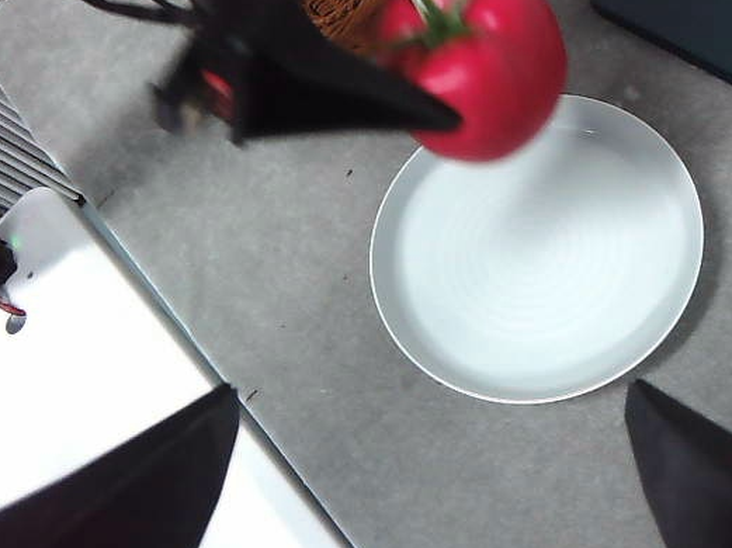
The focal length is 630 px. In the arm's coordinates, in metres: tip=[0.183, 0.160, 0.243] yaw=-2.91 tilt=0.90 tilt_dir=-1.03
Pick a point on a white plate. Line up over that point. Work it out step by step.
White plate: at (531, 271)
Where the gripper would land: (592, 508)
Gap right in the image ≈ -0.018 m
Gap up in the image ≈ 0.123 m
Image right, in the arm's axes = (cos(yaw), sin(yaw)) = (cos(-2.91), sin(-2.91)) = (-0.973, -0.230)
Image up, in the arm's axes = (-sin(yaw), cos(yaw)) = (0.230, -0.973)
Move = gap right × image right + gap up × image up = -0.018 × (-0.973, -0.230) + 0.123 × (0.230, -0.973) = (0.046, -0.116) m
New position = tip + move = (0.183, 0.160) + (0.046, -0.116) = (0.229, 0.044) m
Length of the move = √(0.046² + (-0.116)²) = 0.125 m
Lined up before the move (within 0.02 m)? 0.125 ≥ 0.02, so no
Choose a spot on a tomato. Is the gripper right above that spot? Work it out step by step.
Tomato: at (488, 55)
Where the gripper would land: (592, 508)
Gap right in the image ≈ 0.002 m
Gap up in the image ≈ 0.130 m
Image right, in the arm's axes = (cos(yaw), sin(yaw)) = (cos(-2.91), sin(-2.91)) = (-0.973, -0.230)
Image up, in the arm's axes = (-sin(yaw), cos(yaw)) = (0.230, -0.973)
Move = gap right × image right + gap up × image up = 0.002 × (-0.973, -0.230) + 0.130 × (0.230, -0.973) = (0.028, -0.127) m
New position = tip + move = (0.183, 0.160) + (0.028, -0.127) = (0.211, 0.033) m
Length of the move = √(0.028² + (-0.127)²) = 0.130 m
Lined up (within 0.02 m)? 0.130 ≥ 0.02, so no
